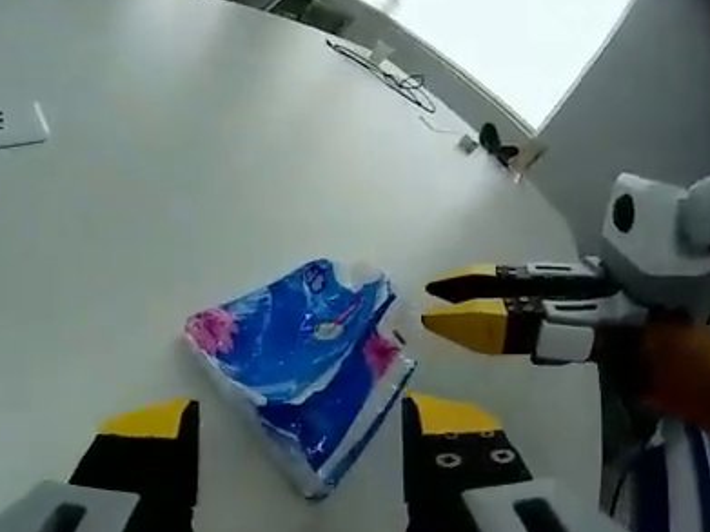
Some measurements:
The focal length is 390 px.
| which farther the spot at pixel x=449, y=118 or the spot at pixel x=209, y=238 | the spot at pixel x=449, y=118 |
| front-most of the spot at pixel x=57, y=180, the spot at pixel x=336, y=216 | the spot at pixel x=57, y=180 |
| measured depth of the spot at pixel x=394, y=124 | 71.8 cm |
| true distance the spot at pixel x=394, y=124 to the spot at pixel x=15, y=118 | 65.4 cm |
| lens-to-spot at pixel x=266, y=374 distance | 17.1 cm |
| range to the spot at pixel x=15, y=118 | 17.7 cm |
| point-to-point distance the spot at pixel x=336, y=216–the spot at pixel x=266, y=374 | 19.9 cm |
